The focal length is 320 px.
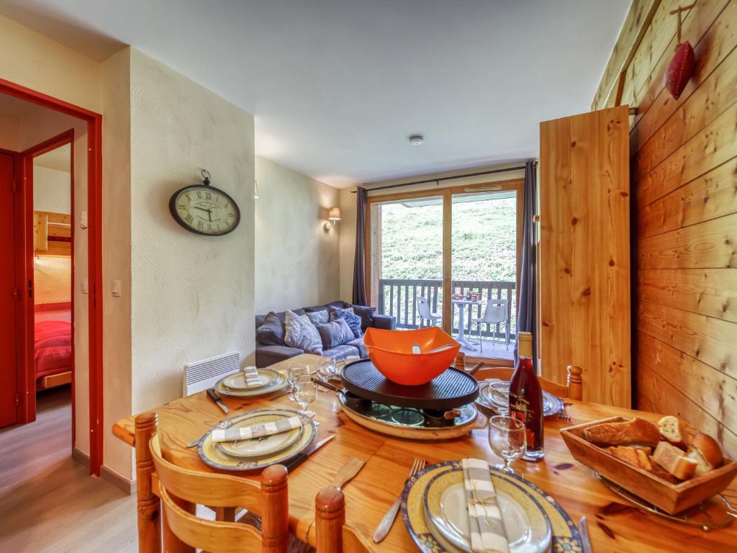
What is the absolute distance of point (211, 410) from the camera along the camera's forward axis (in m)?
1.10

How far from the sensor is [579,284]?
162cm

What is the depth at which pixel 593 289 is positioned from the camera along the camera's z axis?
5.22 ft

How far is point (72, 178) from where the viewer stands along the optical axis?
2.05m

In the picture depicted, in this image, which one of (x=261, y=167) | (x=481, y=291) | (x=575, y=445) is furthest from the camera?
(x=481, y=291)

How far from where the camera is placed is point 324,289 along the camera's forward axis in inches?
191

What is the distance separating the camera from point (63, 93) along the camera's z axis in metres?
1.78

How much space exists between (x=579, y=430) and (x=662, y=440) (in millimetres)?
195

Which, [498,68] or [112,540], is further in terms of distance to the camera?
[498,68]

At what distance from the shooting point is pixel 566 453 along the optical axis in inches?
33.0

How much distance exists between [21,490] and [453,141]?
13.8 ft

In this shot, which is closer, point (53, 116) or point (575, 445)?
point (575, 445)

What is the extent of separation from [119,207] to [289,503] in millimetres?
1964

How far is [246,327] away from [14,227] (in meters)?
2.06

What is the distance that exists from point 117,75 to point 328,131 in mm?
1587

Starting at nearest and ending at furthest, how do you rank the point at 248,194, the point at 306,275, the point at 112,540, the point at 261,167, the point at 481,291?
the point at 112,540
the point at 248,194
the point at 261,167
the point at 306,275
the point at 481,291

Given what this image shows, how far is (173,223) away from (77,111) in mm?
779

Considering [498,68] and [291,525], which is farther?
[498,68]

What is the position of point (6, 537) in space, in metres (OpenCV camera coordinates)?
(-1.78, 1.29, 1.56)

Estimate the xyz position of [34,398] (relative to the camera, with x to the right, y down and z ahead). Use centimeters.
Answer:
(-280, 103, 266)

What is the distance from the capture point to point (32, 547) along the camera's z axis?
1.51 metres

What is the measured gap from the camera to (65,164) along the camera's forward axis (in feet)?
12.3

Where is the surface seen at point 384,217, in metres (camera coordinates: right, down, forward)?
(0.26, -0.95, 5.13)
